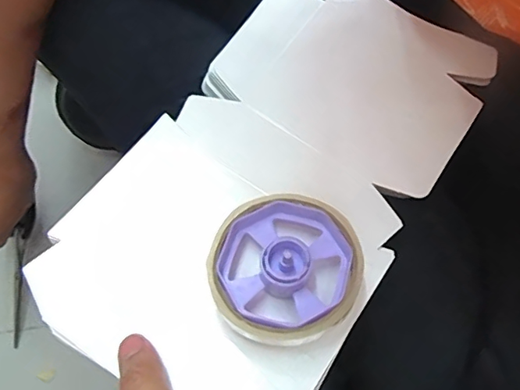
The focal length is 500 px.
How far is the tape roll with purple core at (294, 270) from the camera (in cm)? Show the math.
Endpoints: (207, 268), (363, 268)
True span ≈ 8.9 cm
Span in pixels = 363 - 207 = 156 px
Depth = focal length × true span / span in pixels = 500 × 8.9 / 156 = 28.5 cm
